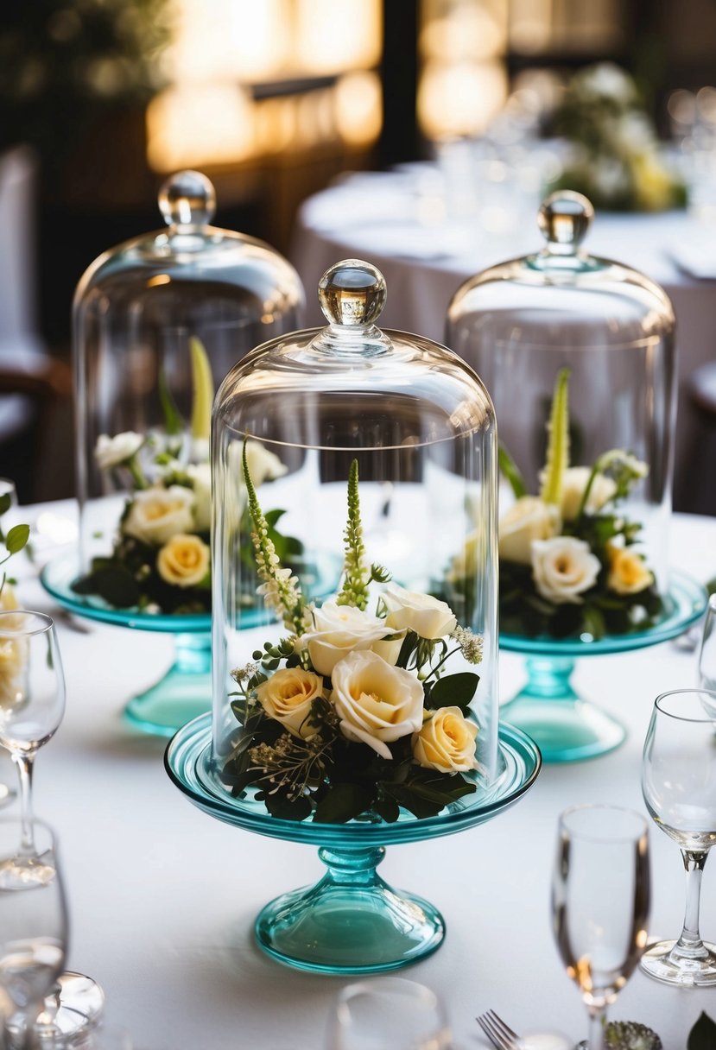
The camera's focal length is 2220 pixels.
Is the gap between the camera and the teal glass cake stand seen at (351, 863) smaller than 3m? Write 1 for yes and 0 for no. 1
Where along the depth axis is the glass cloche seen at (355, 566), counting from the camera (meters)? 1.38
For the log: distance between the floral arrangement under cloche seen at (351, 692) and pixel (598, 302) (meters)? 0.61
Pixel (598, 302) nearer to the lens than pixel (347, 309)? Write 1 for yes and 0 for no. 0
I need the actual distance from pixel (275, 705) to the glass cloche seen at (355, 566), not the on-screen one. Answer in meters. 0.10
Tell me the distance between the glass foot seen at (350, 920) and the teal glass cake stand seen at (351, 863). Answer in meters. 0.04
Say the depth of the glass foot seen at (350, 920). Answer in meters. 1.39
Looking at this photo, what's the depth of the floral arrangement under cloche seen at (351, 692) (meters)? 1.32
